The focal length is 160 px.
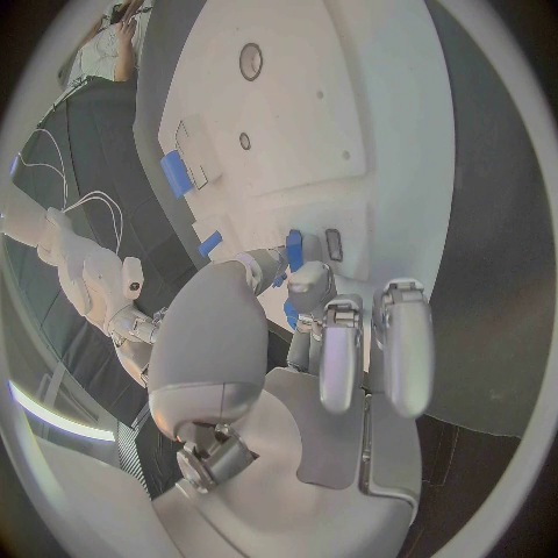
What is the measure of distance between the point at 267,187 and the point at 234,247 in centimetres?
12.1

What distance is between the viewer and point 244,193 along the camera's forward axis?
0.503 feet

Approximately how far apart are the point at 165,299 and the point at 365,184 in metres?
1.28

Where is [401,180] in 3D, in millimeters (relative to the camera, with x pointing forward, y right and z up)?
(65, 66, 44)

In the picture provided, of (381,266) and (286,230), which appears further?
(286,230)

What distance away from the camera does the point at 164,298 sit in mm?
961

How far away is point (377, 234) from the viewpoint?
0.306ft

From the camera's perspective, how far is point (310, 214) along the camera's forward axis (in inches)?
4.49

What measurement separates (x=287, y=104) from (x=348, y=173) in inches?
1.98

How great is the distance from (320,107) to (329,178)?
1.36 inches

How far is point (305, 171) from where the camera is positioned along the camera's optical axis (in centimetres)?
9.5

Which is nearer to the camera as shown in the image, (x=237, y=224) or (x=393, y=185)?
(x=393, y=185)

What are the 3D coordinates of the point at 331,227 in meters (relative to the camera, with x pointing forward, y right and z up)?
(0.108, 0.036, 0.031)

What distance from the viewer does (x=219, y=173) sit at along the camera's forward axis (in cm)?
15.5

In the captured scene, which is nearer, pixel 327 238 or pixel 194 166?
pixel 327 238

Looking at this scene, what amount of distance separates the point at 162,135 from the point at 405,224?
1.189 feet

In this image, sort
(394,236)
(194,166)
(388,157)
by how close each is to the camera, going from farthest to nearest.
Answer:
(194,166)
(394,236)
(388,157)

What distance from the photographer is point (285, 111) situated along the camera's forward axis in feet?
0.25

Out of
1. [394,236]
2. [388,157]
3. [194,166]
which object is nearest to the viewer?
[388,157]

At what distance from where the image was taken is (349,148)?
6.9cm

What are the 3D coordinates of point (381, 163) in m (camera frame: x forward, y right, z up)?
(0.067, 0.055, 0.052)

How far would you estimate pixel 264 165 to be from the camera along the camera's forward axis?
112mm
